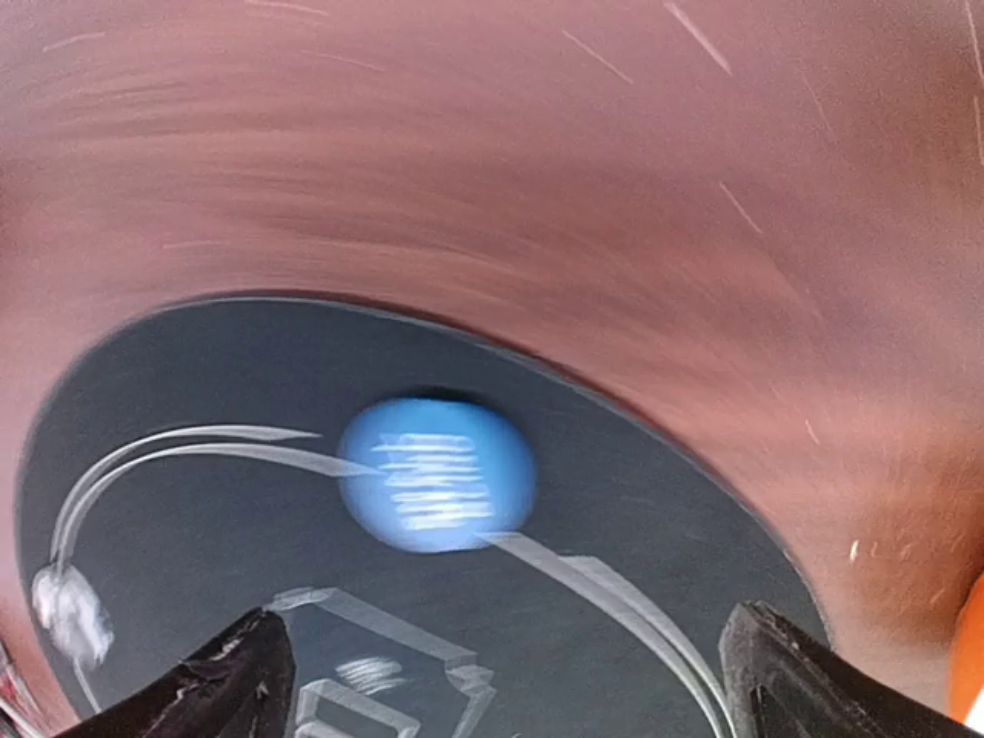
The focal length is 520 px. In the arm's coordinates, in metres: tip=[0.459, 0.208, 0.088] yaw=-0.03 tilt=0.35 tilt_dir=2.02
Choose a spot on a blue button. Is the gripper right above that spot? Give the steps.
Blue button: at (455, 480)
Where the gripper would land: (538, 526)
Error right in the image ≈ -0.024 m
Error up in the image ≈ 0.015 m
Image right, in the arm's axes = (cos(yaw), sin(yaw)) = (cos(-0.03), sin(-0.03)) = (1.000, -0.030)
Image up, in the arm's axes = (-sin(yaw), cos(yaw)) = (0.030, 1.000)
Move = error right · image right + error up · image up = -0.024 · (1.000, -0.030) + 0.015 · (0.030, 1.000) = (-0.024, 0.016) m
New position = tip + move = (0.459, 0.208) + (-0.024, 0.016) = (0.435, 0.224) m
Distance to move = √((-0.024)² + 0.016²) = 0.029 m
Lined up (within 0.02 m)? 0.029 ≥ 0.02, so no
